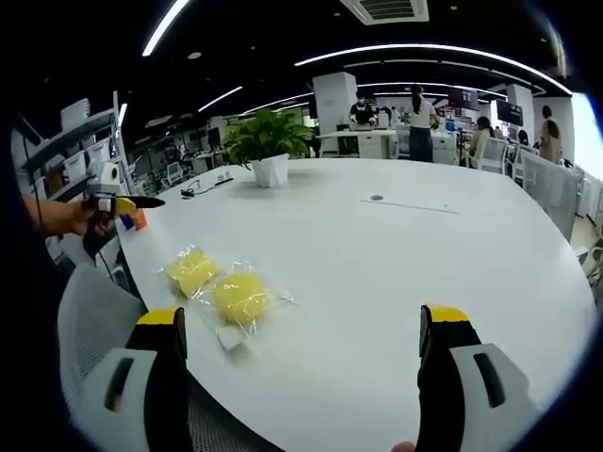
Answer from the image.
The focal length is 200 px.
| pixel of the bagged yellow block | (x=240, y=298) |
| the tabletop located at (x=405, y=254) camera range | 0.32 m. |
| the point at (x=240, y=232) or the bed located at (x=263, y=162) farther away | No bed in view. |
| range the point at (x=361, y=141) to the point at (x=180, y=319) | 3.27 m. |
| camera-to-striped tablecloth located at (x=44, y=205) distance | Not in frame. |
